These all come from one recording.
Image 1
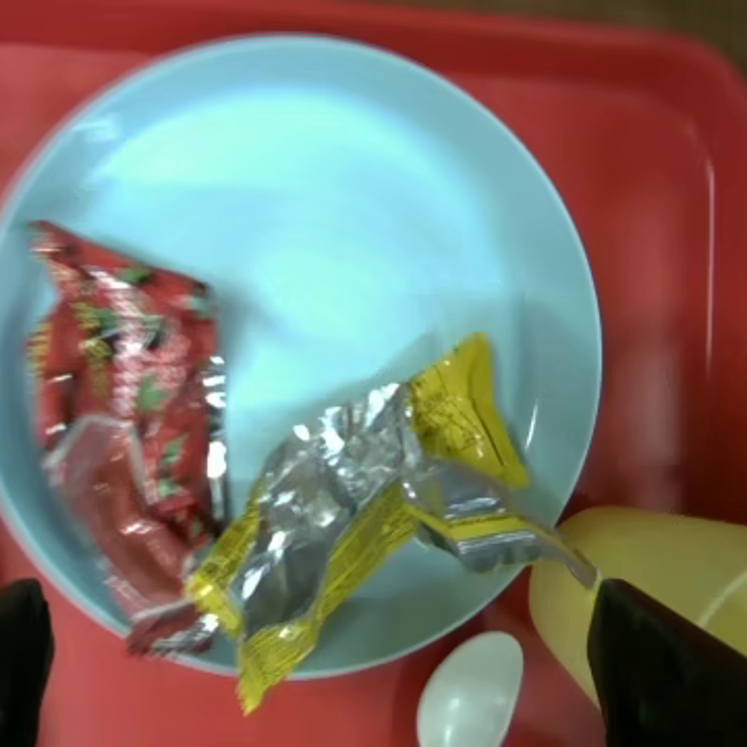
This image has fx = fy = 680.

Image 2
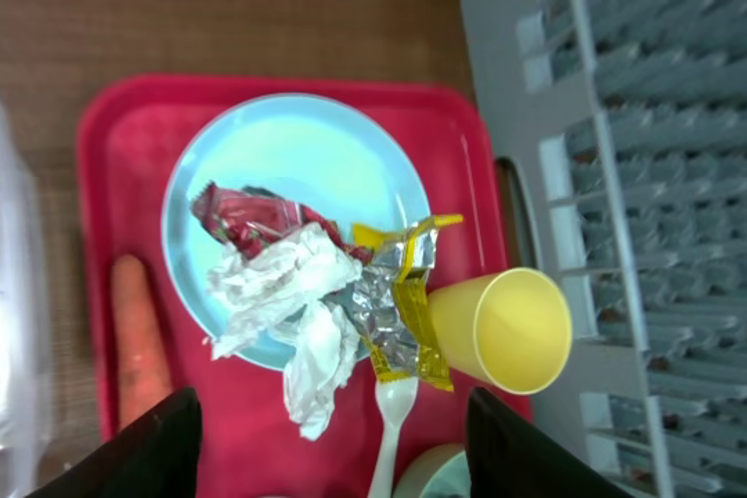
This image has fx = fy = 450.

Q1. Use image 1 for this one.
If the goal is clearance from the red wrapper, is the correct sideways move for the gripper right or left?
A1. right

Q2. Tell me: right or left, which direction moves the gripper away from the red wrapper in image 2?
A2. right

